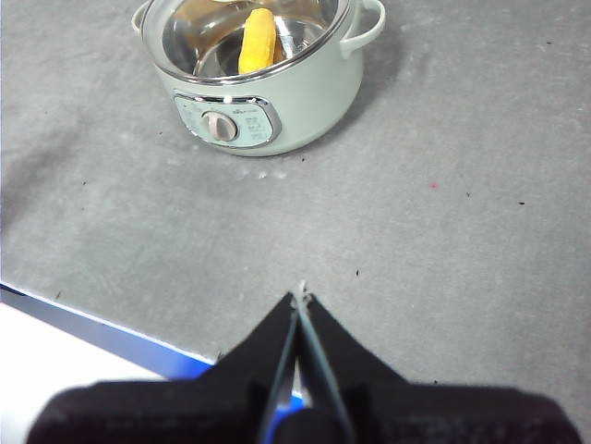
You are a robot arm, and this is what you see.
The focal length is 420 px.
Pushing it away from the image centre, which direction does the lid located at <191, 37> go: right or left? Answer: left
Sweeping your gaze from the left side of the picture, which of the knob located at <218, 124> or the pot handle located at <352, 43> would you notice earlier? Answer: the knob
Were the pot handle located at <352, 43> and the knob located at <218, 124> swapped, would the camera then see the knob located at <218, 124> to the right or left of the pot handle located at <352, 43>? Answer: right
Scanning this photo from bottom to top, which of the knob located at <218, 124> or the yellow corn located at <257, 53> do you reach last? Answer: the yellow corn
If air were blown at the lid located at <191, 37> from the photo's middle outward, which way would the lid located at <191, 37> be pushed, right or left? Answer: left
